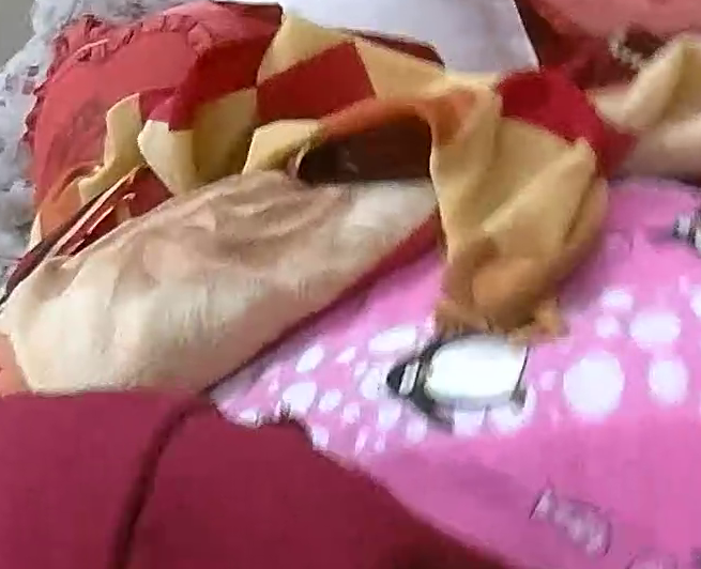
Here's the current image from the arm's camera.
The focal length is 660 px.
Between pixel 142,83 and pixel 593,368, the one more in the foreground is pixel 593,368.
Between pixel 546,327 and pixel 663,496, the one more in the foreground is pixel 663,496.
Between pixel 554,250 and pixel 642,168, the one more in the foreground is pixel 554,250.
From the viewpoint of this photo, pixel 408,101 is 26 cm away.
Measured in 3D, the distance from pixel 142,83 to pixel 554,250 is 48 cm.
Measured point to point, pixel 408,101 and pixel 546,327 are 11 cm apart.
